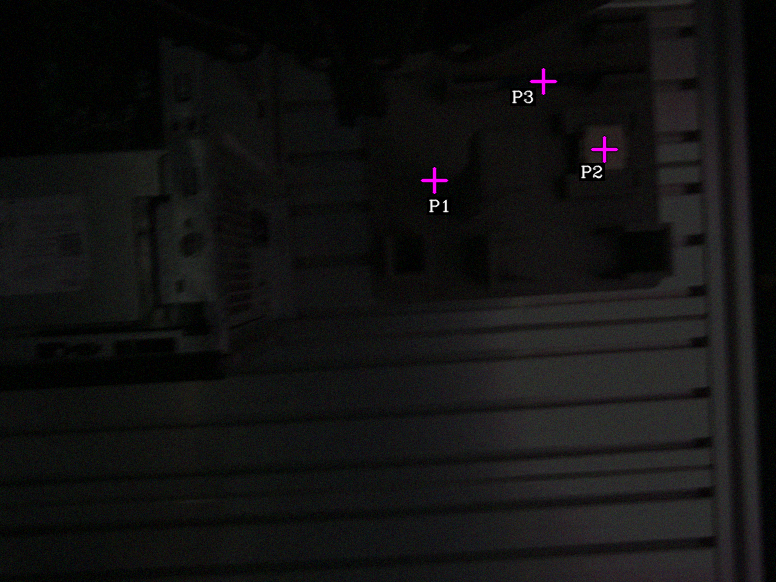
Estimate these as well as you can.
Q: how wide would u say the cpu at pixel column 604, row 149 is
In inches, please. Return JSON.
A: {"value_in": 1.3}
